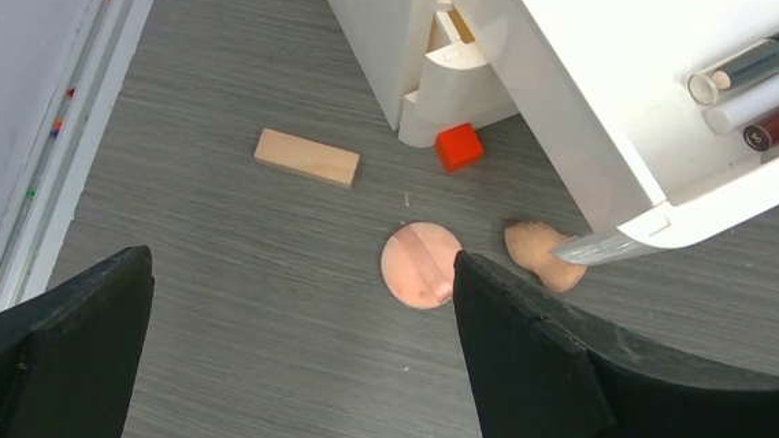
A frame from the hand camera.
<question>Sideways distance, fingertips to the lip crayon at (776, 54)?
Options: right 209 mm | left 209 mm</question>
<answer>right 209 mm</answer>
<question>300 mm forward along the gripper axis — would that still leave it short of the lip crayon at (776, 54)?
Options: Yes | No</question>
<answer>No</answer>
